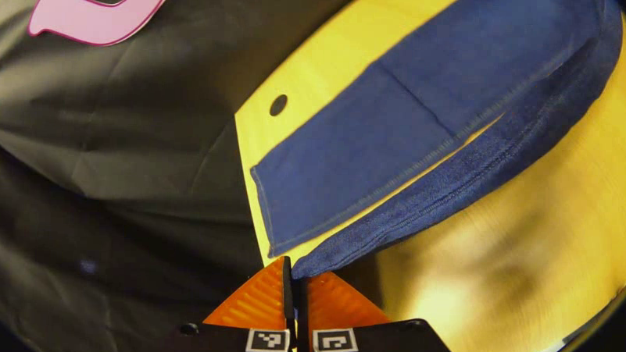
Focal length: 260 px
From the camera's point of view, is the jeans @ <424, 109> more than 350 mm away? Answer: no
Find the real distance, not the image one, between the wooden table @ <338, 43> and point <155, 223>. Answer in mm. Reply in plain English. Answer: I get 730 mm.
Does the camera see point <134, 179> from a shorter distance than the wooden table @ <338, 43>? Answer: no
Distance of point <155, 223> from camera < 400 mm? Answer: no
what depth is point <116, 19> at
Answer in mm. Reply in plain English. Answer: Close to 269 mm.
Point <406, 247> further away than point <217, 154>? Answer: no
In three-dimensional space, how far apart are the jeans @ <424, 109> and point <406, 247>? Answer in mm. Reply in plain English. Answer: Best guess: 185 mm.
